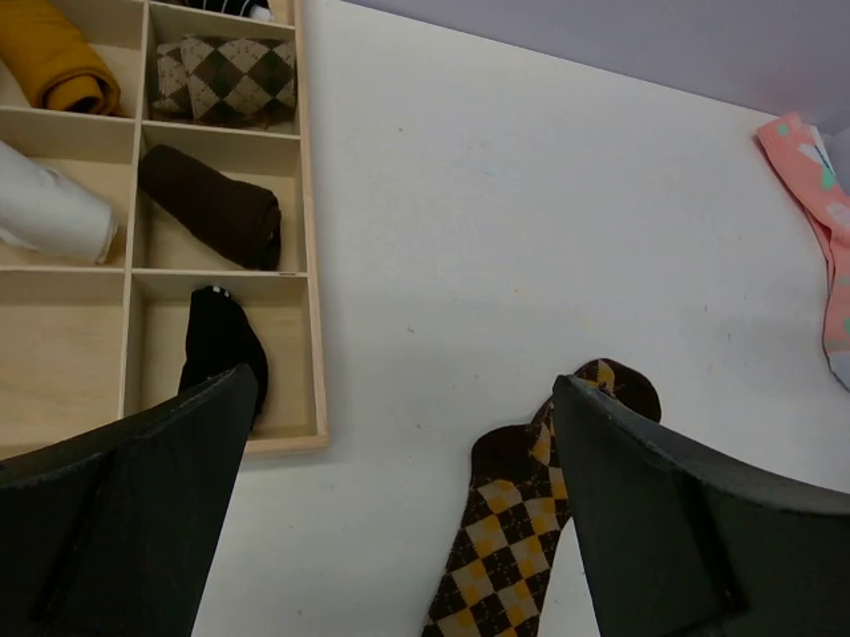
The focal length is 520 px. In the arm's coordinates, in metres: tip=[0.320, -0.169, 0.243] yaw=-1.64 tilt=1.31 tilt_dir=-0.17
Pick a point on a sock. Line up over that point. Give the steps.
Sock: pixel (222, 341)
Where the gripper would land: (298, 474)
Error right in the image ≈ -0.059 m
Error up in the image ≈ 0.073 m
Image right, in the arm's axes = (cos(yaw), sin(yaw)) = (cos(-1.64), sin(-1.64)) = (-0.069, -0.998)
Image up, in the arm's axes = (-sin(yaw), cos(yaw)) = (0.998, -0.069)
Move = error right × image right + error up × image up = -0.059 × (-0.069, -0.998) + 0.073 × (0.998, -0.069) = (0.077, 0.054) m
Goal = tip + move = (0.320, -0.169) + (0.077, 0.054) = (0.397, -0.115) m
Distance to move = √(0.077² + 0.054²) = 0.094 m
Lined up already (within 0.02 m)? 0.094 ≥ 0.02, so no
